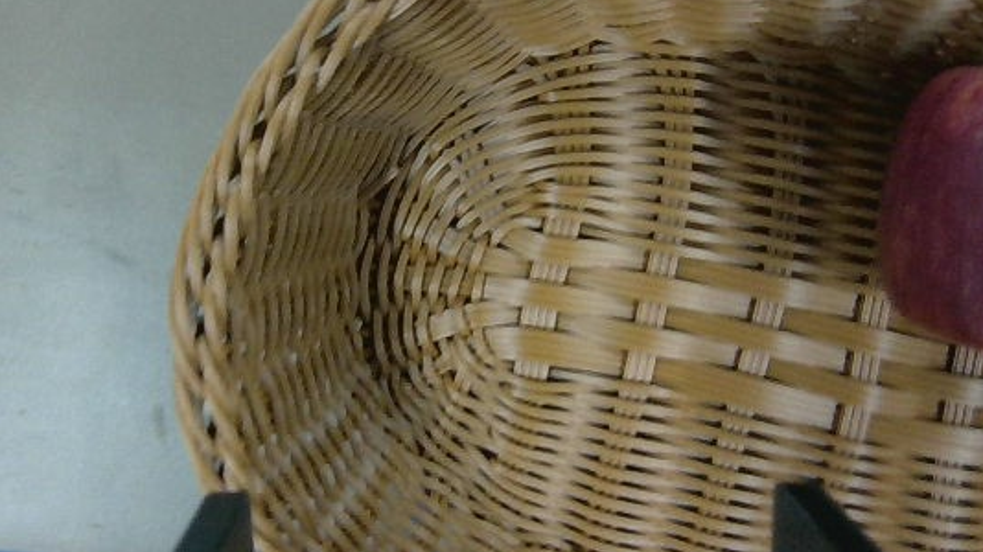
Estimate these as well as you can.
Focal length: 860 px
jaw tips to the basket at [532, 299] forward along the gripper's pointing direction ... 4.2 in
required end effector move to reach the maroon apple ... 4.1 in right, 1.8 in up and 1.6 in forward
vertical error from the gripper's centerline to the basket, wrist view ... 0.6 in up
